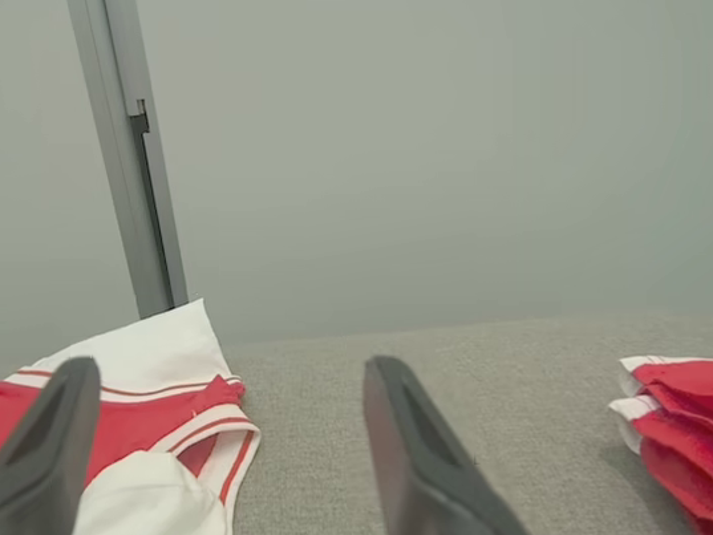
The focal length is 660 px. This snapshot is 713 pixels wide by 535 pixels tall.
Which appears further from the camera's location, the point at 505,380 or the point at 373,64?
the point at 373,64

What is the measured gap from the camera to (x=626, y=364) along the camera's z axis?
0.348 m

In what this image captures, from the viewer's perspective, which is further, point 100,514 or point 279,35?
point 279,35

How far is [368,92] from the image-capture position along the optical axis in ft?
2.302

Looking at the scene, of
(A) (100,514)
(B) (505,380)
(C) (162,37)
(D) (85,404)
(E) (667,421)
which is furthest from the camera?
(C) (162,37)

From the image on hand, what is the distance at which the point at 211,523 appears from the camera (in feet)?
0.867

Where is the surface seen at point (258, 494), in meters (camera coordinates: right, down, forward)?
(-0.045, 0.105, 0.294)

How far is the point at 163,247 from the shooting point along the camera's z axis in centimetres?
76.1

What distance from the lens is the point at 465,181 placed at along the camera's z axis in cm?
74.1

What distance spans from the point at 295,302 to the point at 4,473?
2.309 feet

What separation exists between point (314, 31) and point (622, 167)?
13.65 inches

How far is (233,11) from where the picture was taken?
0.665m

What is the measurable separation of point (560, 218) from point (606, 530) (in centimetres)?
52.3

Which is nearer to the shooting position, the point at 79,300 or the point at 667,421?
the point at 667,421

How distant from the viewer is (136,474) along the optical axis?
26.4cm

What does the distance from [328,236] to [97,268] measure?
278 mm

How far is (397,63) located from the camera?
0.695m

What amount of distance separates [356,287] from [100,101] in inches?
14.02

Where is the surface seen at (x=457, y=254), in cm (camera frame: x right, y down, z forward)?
(10.7, -1.4, 77.0)

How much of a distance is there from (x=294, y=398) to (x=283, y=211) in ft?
1.289

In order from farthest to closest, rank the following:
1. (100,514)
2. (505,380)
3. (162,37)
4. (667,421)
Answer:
1. (162,37)
2. (505,380)
3. (667,421)
4. (100,514)

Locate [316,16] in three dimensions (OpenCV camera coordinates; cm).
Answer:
(-4.3, -25.0, 67.4)

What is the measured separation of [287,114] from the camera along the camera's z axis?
70.4 cm
